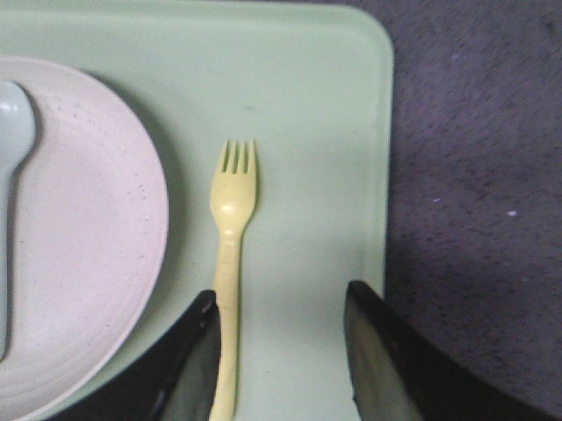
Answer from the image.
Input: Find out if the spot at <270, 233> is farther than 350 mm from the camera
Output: no
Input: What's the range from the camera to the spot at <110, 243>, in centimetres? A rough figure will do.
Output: 25 cm
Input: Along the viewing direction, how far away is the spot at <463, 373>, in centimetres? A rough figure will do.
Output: 7 cm
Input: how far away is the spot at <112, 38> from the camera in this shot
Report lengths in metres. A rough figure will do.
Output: 0.28 m
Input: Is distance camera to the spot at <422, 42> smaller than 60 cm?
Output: yes
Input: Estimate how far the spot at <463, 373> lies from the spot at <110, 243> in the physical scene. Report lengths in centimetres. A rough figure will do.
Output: 21 cm
